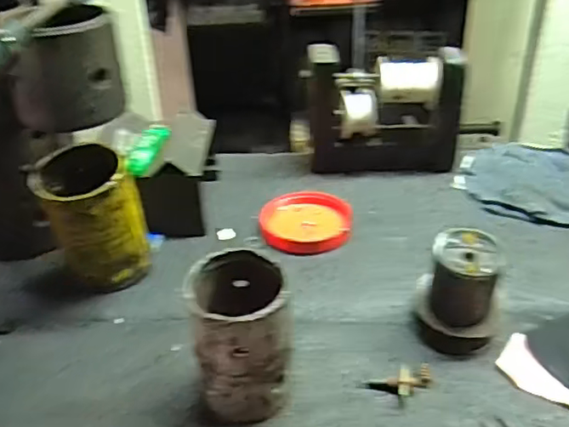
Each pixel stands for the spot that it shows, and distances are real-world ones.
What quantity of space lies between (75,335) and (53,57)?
0.226 metres

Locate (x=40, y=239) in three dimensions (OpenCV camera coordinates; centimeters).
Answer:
(-22.5, 2.4, 52.9)

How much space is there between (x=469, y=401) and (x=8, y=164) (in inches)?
16.97

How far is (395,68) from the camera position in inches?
23.90

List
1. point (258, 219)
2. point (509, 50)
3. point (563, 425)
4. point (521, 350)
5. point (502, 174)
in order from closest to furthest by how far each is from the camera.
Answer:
point (563, 425)
point (521, 350)
point (258, 219)
point (502, 174)
point (509, 50)

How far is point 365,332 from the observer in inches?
18.84

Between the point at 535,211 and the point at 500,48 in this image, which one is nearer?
the point at 535,211

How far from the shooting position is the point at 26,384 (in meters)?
0.444

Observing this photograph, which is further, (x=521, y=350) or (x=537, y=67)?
(x=537, y=67)

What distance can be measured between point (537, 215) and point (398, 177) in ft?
0.517

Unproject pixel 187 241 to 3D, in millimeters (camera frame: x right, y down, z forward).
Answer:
(-98, 28, 581)

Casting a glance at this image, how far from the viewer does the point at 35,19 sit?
0.420 metres

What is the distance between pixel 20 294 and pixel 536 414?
44.2 cm

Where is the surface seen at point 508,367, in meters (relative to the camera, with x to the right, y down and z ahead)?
(0.168, 0.115, 0.437)

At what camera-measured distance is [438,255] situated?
441mm

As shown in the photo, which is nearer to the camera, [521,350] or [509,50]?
[521,350]

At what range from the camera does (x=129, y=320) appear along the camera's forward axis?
49.9 centimetres

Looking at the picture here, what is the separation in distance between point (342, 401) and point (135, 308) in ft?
0.664

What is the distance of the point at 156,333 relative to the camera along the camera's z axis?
481mm

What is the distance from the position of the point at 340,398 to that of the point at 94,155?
27.6cm

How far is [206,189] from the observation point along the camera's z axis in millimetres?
649

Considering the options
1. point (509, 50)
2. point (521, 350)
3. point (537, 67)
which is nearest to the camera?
point (521, 350)

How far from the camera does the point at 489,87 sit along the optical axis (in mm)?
1130
